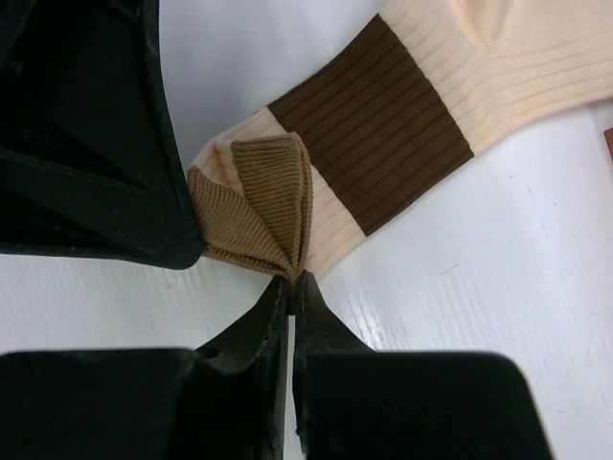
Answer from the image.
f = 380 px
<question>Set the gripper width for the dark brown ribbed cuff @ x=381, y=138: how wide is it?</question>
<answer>7 cm.</answer>
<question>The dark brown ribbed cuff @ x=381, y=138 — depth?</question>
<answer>18 cm.</answer>
